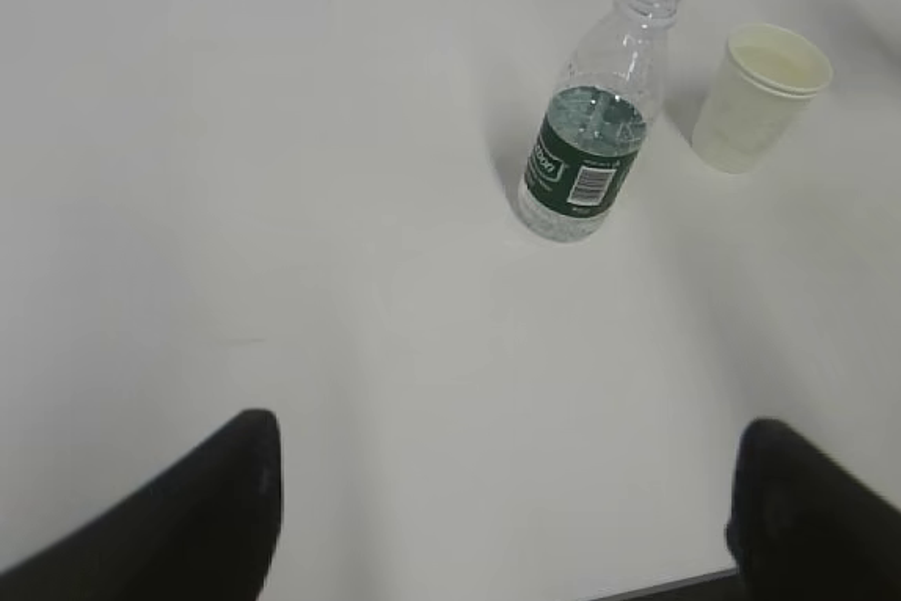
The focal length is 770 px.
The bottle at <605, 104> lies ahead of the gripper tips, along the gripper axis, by 312 mm.
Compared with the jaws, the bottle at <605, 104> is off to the right.
